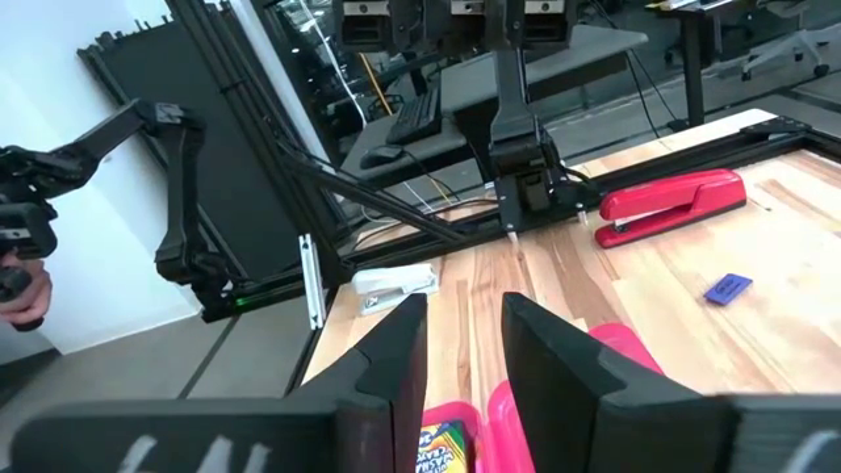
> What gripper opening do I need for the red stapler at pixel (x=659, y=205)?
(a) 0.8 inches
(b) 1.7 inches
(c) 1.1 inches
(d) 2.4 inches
d
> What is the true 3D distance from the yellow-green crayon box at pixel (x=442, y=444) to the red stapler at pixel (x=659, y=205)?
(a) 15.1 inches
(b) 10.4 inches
a
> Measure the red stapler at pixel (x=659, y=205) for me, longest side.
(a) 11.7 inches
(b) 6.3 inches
b
